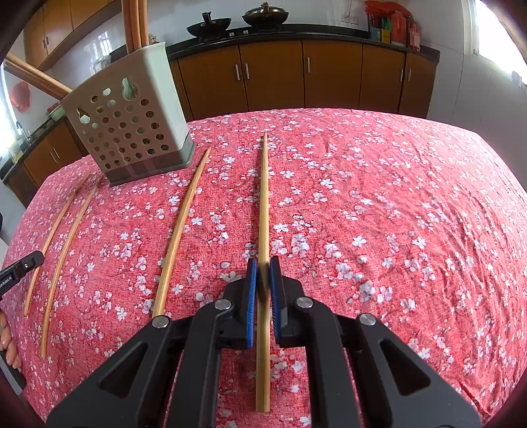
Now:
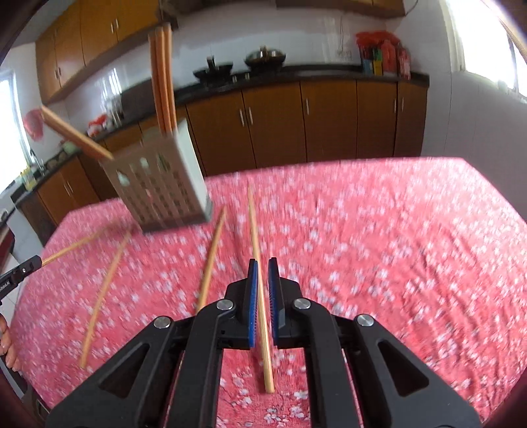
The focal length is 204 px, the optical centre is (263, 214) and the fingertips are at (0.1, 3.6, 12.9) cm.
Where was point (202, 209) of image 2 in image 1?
[178, 147]
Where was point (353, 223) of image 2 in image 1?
[375, 174]
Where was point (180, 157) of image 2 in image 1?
[150, 77]
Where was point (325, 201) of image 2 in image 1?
[338, 147]
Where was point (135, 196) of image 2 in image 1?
[98, 137]
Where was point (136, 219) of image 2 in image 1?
[102, 167]
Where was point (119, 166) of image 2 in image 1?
[79, 102]
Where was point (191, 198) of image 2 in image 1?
[164, 132]
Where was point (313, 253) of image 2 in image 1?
[328, 206]
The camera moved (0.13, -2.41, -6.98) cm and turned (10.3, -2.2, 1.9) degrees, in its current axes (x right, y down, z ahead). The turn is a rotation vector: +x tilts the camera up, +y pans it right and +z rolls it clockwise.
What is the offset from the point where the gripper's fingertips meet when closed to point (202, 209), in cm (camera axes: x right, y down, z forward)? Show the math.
Match in image 1: (178, 147)
Lens distortion: too large to triangulate
Depth ≈ 28.1 cm
Right of the camera ≈ -8.6 cm
Down from the camera ≈ -0.7 cm
Offset = (right, down, depth) - fingertips = (-8.6, -0.7, 28.1) - (0.1, 3.6, 12.9) = (-8.7, -4.3, 15.2) cm
Is that point where the fingertips would close? no
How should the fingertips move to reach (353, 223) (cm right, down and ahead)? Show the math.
Match in image 1: (375, 174)
Lens distortion: too large to triangulate
Depth ≈ 25.1 cm
Right of the camera ≈ 12.0 cm
Down from the camera ≈ 1.2 cm
Offset = (right, down, depth) - fingertips = (12.0, 1.2, 25.1) - (0.1, 3.6, 12.9) = (11.9, -2.4, 12.2) cm
Is that point where the fingertips would close? no
